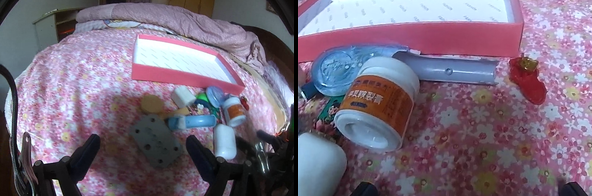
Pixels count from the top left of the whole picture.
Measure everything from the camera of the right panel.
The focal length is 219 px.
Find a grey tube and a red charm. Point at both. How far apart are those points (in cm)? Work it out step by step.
Grey tube: pixel (458, 70), depth ≈ 14.7 cm
Red charm: pixel (527, 78), depth ≈ 15.0 cm
Difference across the image ≈ 4.9 cm
Depth difference = 15.0 − 14.7 = 0.3 cm
Total distance = √(difference across the image² + depth difference²) = √(4.9² + 0.3²) = 4.9 cm
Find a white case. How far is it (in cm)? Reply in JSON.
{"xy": [307, 174], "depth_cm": 9.2}
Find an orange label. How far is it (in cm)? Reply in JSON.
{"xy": [379, 110], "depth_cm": 9.9}
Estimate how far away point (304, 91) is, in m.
0.130
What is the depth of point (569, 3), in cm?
21.7
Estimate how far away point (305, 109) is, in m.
0.139
